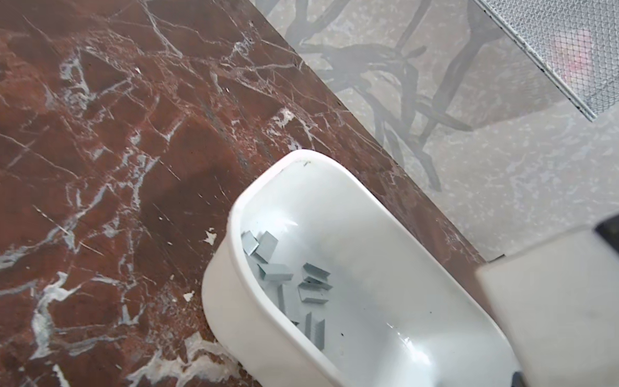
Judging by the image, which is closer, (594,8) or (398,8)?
(594,8)

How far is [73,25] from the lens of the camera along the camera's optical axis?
28.3 cm

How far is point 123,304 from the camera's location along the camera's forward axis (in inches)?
6.85

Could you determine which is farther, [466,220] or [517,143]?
[466,220]

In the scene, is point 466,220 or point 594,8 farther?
point 466,220

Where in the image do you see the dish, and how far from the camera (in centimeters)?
[243, 311], 17.1 centimeters

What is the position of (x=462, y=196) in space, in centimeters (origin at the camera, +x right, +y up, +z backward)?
(25.2, -0.9, -64.7)

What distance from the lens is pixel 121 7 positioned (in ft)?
1.141

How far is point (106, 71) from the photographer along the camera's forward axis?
0.276 metres

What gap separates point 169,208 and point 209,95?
157mm

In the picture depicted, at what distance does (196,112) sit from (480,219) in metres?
0.520

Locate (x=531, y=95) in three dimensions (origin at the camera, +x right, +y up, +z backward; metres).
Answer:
(0.309, 0.126, -0.577)

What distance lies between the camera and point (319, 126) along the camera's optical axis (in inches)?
19.04

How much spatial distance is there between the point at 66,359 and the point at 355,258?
23.2 cm

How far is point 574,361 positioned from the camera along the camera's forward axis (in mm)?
55

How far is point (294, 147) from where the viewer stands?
0.405m

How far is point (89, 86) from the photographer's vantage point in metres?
0.254

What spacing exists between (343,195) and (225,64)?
0.223 meters
